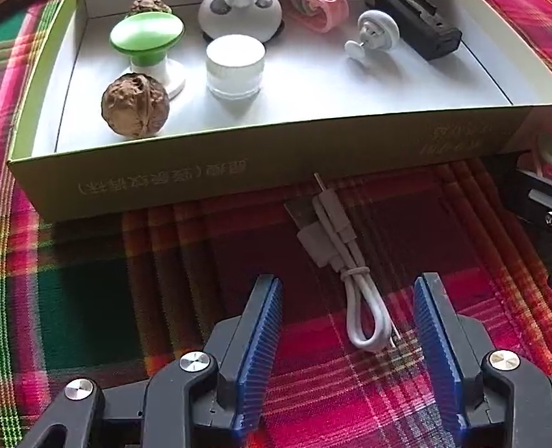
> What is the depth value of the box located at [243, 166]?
13.4 centimeters.
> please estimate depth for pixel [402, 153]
15.0 centimeters.
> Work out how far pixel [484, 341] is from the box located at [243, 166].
9.2 centimeters.
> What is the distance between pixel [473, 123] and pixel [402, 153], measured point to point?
3.2 centimeters.
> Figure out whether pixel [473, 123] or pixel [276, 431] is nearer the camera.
Pixel [276, 431].
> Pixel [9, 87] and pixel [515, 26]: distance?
36.2 centimeters.
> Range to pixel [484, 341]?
8.2 centimeters.
